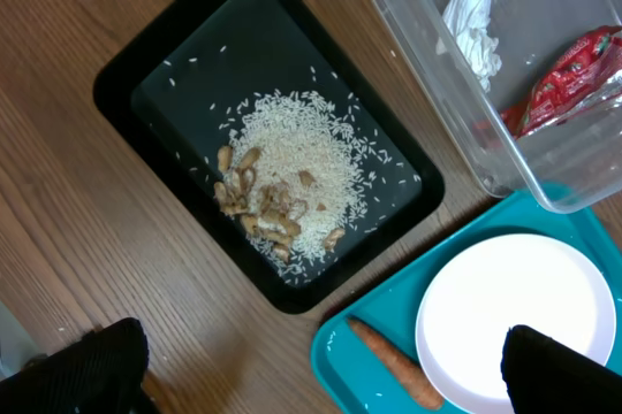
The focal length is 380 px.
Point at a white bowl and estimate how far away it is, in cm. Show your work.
Location: (521, 280)
Edges: (421, 365), (600, 273)
Span in the image = √((600 − 421)² + (365 − 273)²) = 201 px
True span ≈ 18.6 cm
Distance from the camera = focal length × true span ÷ span in the image = 380 × 18.6 ÷ 201 = 35.2 cm
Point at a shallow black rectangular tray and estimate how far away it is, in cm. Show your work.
Location: (159, 114)
Edges: (187, 207), (351, 64)
Span in the image = √((351 − 187)² + (207 − 64)²) = 218 px
True span ≈ 19.7 cm
Distance from the camera = focal length × true span ÷ span in the image = 380 × 19.7 ÷ 218 = 34.3 cm
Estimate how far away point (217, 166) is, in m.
0.355
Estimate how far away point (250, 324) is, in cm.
37.9
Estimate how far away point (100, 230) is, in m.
0.368
